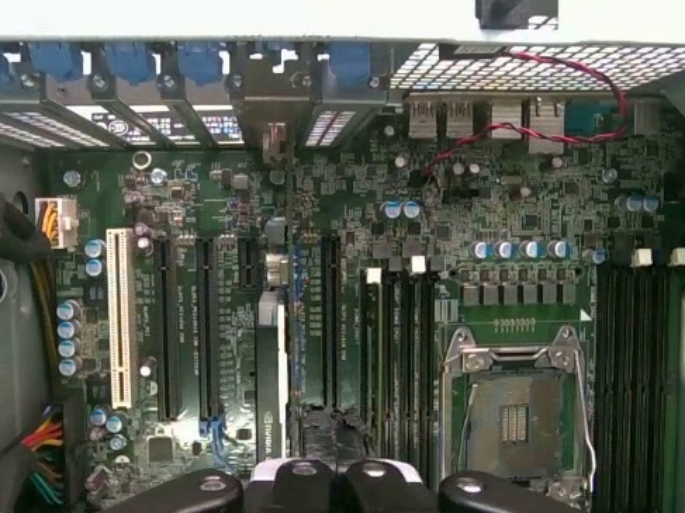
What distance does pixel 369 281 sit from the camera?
0.857 ft

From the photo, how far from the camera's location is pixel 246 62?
0.16 m

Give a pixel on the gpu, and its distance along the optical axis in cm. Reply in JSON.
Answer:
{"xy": [272, 377], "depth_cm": 20.4}

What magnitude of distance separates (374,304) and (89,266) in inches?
5.39

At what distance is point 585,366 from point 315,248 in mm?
155

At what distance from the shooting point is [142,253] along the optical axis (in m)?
0.27

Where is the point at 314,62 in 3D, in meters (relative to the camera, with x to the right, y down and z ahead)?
(-0.008, -0.057, 0.163)

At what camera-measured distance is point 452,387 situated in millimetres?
288

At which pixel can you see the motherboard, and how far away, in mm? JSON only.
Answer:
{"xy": [515, 193], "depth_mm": 286}

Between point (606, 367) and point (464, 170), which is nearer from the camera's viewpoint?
point (464, 170)

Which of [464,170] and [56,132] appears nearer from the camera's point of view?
[56,132]

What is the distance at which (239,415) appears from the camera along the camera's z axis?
276 mm

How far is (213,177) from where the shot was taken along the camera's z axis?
0.882 feet

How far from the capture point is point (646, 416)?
30.2cm

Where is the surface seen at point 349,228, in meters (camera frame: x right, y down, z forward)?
(0.003, -0.014, 0.278)

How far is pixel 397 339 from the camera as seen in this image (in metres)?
0.28

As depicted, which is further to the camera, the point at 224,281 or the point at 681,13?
the point at 224,281

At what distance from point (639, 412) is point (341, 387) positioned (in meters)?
0.16

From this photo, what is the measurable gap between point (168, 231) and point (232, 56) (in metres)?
0.13
